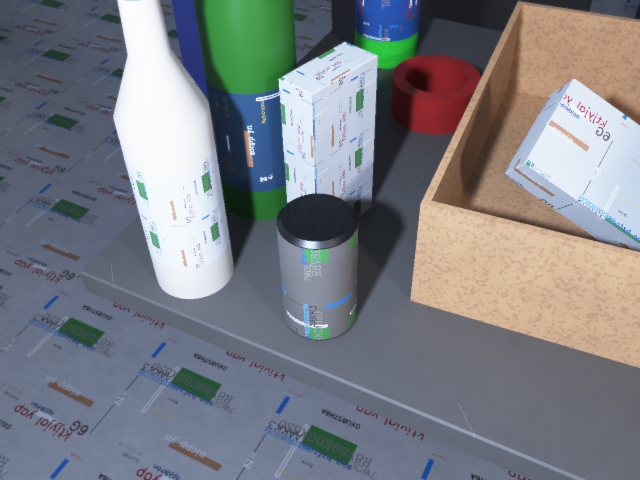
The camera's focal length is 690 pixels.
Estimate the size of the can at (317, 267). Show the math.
Actual span: about 13.1 cm
Opposite edges: (317, 193), (317, 339)
Apparent span = 339 - 193 = 146 px
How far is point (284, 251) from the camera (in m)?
0.553
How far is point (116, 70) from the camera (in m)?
2.246
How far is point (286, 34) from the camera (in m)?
0.607
